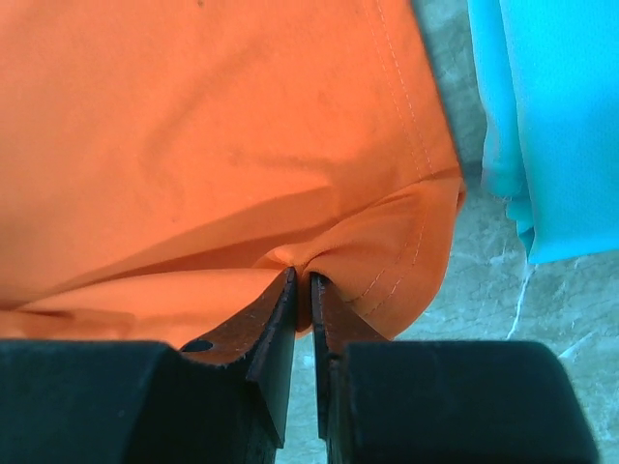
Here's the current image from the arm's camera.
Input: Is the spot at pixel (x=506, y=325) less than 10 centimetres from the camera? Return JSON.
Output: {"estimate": false}
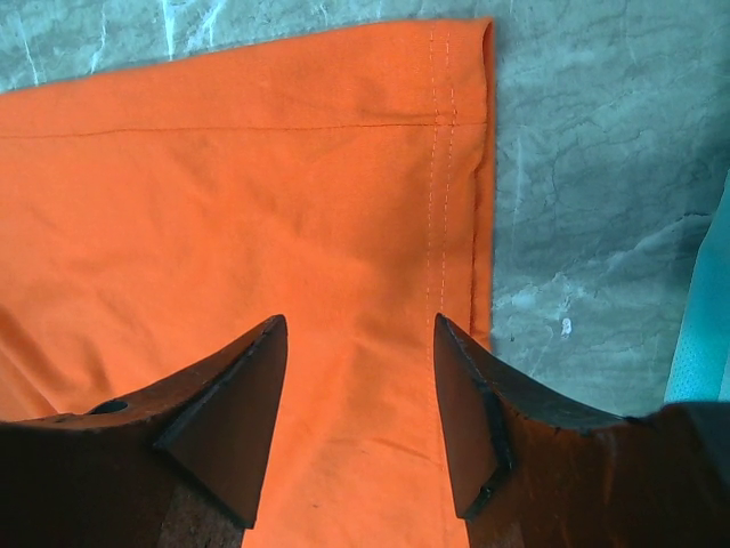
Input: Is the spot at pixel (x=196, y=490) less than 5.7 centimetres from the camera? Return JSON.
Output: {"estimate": false}
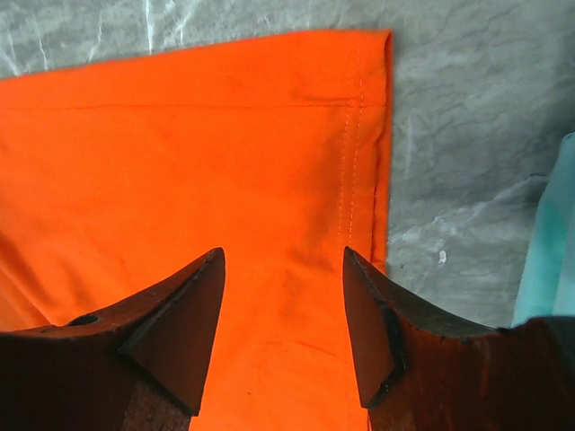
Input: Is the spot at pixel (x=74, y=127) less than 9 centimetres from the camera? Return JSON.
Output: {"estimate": false}
